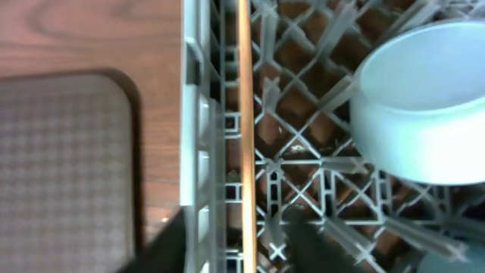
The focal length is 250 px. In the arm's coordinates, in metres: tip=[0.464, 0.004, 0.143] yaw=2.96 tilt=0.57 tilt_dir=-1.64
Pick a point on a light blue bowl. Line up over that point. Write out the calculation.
Light blue bowl: pixel (424, 106)
Going straight down, the gripper lands at: (251, 191)
Gap right in the image ≈ 0.101 m
Gap up in the image ≈ 0.058 m
Image right, in the arm's axes = (cos(yaw), sin(yaw)) = (cos(2.96), sin(2.96)) = (-0.984, 0.181)
Image up, in the arm's axes = (-sin(yaw), cos(yaw)) = (-0.181, -0.984)
Move = gap right × image right + gap up × image up = 0.101 × (-0.984, 0.181) + 0.058 × (-0.181, -0.984) = (-0.110, -0.039) m
New position = tip + move = (0.464, 0.004) + (-0.110, -0.039) = (0.354, -0.035) m
Distance to move = √((-0.110)² + (-0.039)²) = 0.117 m
Lined up before the move (within 0.02 m)? 0.117 ≥ 0.02, so no
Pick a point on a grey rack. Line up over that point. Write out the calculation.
Grey rack: pixel (198, 152)
Going straight down, the gripper lands at: (251, 191)
Gap right in the image ≈ -0.034 m
Gap up in the image ≈ 0.033 m
Image right, in the arm's axes = (cos(yaw), sin(yaw)) = (cos(2.96), sin(2.96)) = (-0.984, 0.181)
Image up, in the arm's axes = (-sin(yaw), cos(yaw)) = (-0.181, -0.984)
Move = gap right × image right + gap up × image up = -0.034 × (-0.984, 0.181) + 0.033 × (-0.181, -0.984) = (0.027, -0.039) m
New position = tip + move = (0.464, 0.004) + (0.027, -0.039) = (0.491, -0.035) m
Distance to move = √(0.027² + (-0.039)²) = 0.047 m
Lined up before the move (within 0.02 m)? 0.047 ≥ 0.02, so no
